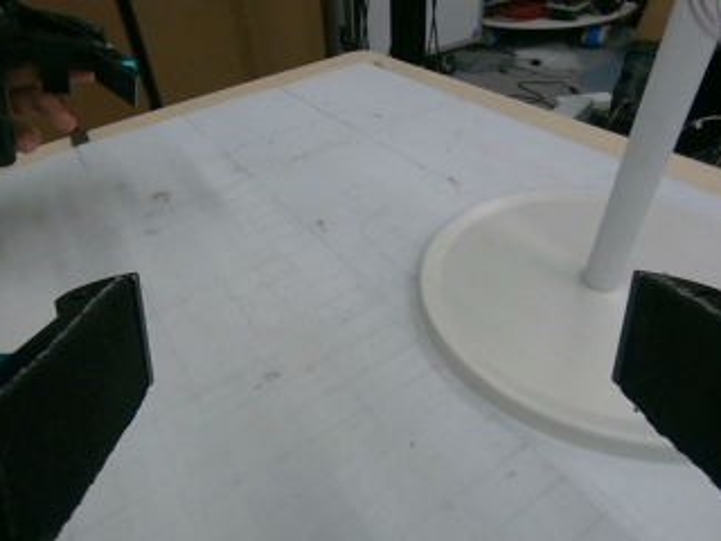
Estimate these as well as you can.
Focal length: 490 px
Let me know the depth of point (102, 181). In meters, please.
Looks like 0.46 m.
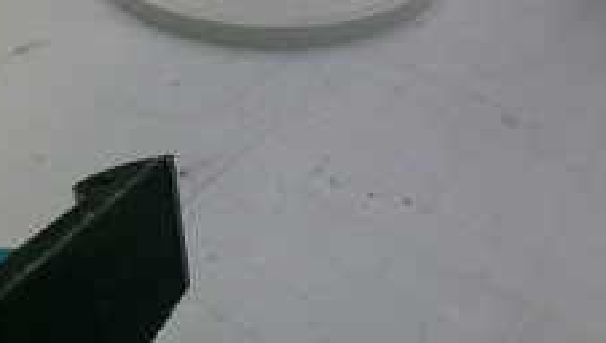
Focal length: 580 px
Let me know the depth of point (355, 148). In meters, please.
Looks like 0.25 m.
